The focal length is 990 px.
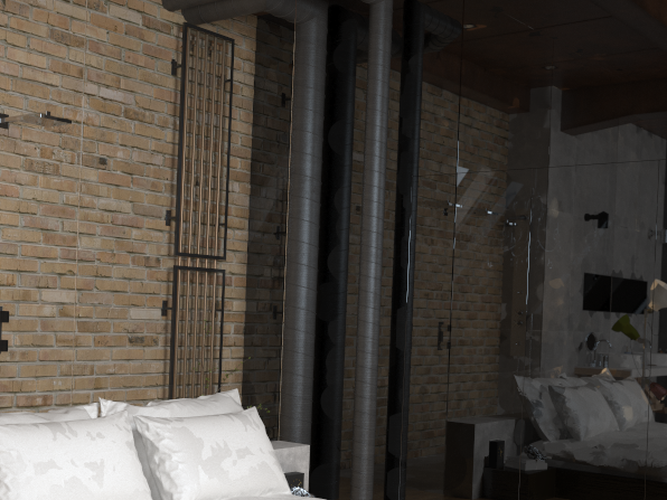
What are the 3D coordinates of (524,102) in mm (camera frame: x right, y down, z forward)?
(1022, -791, 5531)

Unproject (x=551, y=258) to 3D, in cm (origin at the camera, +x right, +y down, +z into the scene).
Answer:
(114, 5, 536)

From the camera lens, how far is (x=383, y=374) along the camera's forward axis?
19.4 ft

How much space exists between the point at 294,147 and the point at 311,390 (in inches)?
58.8

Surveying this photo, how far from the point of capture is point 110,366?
426 cm

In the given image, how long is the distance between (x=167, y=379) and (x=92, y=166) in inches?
41.5

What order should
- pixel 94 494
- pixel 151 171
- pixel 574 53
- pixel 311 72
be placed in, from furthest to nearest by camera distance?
1. pixel 311 72
2. pixel 574 53
3. pixel 151 171
4. pixel 94 494

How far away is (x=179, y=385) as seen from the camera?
4.61 metres

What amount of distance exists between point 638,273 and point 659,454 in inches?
35.4

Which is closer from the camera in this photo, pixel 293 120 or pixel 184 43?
pixel 184 43

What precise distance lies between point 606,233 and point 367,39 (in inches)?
76.1

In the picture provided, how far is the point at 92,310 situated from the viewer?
419 centimetres

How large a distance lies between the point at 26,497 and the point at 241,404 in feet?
6.22

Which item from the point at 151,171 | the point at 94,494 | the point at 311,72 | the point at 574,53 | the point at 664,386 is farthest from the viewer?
the point at 311,72

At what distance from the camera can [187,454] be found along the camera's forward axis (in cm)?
383

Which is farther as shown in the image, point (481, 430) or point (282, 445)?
point (481, 430)

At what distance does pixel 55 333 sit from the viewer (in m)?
4.02

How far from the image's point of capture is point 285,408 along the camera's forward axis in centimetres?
599

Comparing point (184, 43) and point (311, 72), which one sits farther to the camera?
point (311, 72)

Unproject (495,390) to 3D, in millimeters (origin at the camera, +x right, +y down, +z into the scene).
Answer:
(882, 774, 5485)

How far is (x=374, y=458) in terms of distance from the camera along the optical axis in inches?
226

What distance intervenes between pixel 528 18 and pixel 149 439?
10.4 feet

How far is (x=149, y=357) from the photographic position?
14.6 feet
